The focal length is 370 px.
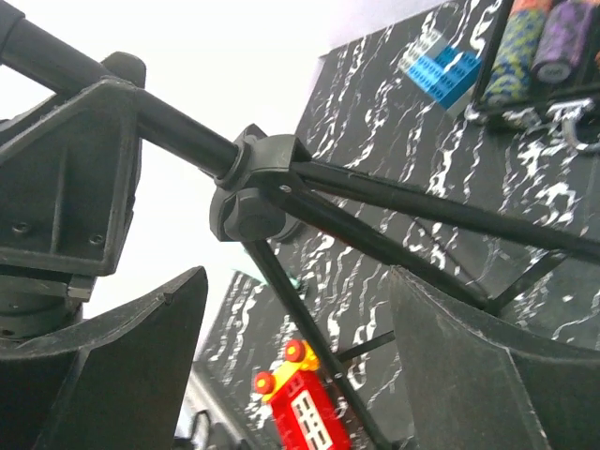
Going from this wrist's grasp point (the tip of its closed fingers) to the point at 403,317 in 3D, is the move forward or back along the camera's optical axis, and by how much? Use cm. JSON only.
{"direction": "back", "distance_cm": 2.1}

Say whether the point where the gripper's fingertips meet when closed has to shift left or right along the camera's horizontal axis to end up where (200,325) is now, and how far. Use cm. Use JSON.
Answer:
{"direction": "left", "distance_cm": 3.7}

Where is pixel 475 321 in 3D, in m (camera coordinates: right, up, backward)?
(0.043, -0.023, -0.090)

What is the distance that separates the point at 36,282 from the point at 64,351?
0.416 feet

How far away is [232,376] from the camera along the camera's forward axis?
0.617 m

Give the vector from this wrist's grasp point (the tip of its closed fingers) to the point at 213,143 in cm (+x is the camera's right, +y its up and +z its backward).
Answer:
(-3.9, 5.9, -2.0)

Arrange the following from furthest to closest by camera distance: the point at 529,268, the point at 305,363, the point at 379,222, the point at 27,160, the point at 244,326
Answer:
the point at 244,326
the point at 379,222
the point at 305,363
the point at 529,268
the point at 27,160

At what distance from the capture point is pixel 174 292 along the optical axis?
4.44 inches

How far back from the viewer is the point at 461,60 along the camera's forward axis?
43.9 centimetres

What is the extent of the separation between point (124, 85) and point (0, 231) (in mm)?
83

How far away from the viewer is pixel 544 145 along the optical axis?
36.5 cm

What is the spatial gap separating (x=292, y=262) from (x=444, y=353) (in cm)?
52.5

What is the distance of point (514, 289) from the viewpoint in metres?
0.325

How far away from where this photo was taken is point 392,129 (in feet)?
1.811

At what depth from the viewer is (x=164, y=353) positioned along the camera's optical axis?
10.4 cm

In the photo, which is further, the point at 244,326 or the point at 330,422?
the point at 244,326

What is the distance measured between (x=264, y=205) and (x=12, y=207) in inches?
4.17

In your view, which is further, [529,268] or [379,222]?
[379,222]

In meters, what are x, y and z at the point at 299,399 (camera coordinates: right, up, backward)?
(-0.001, -0.216, -0.463)

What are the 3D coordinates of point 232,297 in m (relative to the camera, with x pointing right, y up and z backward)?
(-0.132, -0.135, -0.719)

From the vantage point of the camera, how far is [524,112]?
1.169 feet

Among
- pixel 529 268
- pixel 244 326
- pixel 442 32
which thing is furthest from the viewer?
pixel 244 326

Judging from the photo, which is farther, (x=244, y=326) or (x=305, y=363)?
(x=244, y=326)

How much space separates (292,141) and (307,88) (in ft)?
2.327

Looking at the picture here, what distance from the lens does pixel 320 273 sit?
549 mm

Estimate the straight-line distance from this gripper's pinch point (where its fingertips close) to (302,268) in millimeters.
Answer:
440

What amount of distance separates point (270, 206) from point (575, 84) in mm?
346
